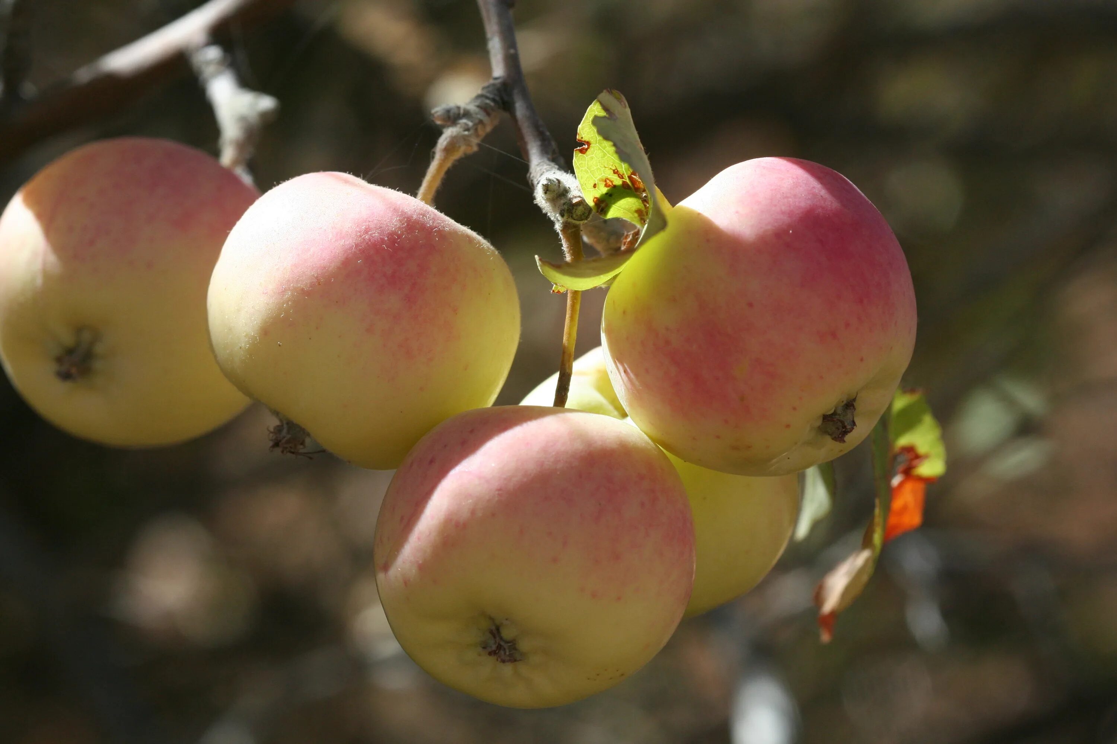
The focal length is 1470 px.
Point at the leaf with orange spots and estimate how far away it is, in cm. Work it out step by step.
Position in the image: (893, 497)
Edge pixels: (826, 640), (926, 399)
Size in pixels = √((926 − 826)² + (640 − 399)²) = 261 px
True size ≈ 5.8 cm
Distance from the camera = focal length × true size ÷ size in pixels = 1470 × 5.8 ÷ 261 = 32.7 cm
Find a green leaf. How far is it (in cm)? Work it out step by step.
Position in the image: (617, 166)
Edge pixels: (593, 102), (642, 242)
Size in pixels = √((642 − 593)² + (242 − 102)²) = 148 px
True size ≈ 2.6 cm
Distance from the camera = focal length × true size ÷ size in pixels = 1470 × 2.6 ÷ 148 = 25.8 cm
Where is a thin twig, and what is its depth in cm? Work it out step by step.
Position in the image: (572, 314)
Edge pixels: (561, 407), (574, 222)
Size in pixels = √((574 − 561)² + (407 − 222)²) = 185 px
True size ≈ 3.4 cm
Distance from the camera = focal length × true size ÷ size in pixels = 1470 × 3.4 ÷ 185 = 27.0 cm
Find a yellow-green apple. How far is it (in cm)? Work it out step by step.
Position in the image: (534, 553)
Edge pixels: (375, 569), (693, 538)
Size in pixels = √((693 − 375)² + (569 − 538)²) = 320 px
True size ≈ 5.6 cm
Distance from the camera = focal length × true size ÷ size in pixels = 1470 × 5.6 ÷ 320 = 25.7 cm
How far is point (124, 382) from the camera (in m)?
0.319
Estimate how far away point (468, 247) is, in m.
0.278
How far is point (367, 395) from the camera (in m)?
0.268
